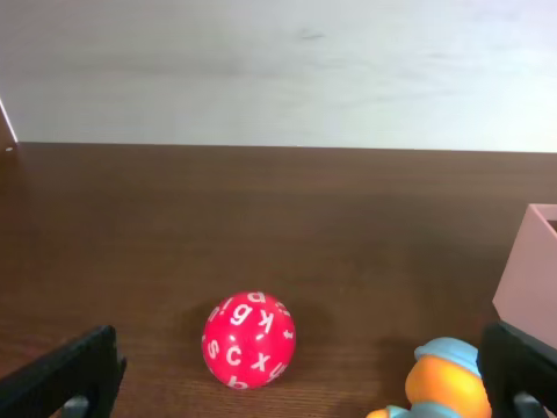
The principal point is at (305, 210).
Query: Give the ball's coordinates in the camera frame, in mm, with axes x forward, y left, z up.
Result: [239, 35, -76]
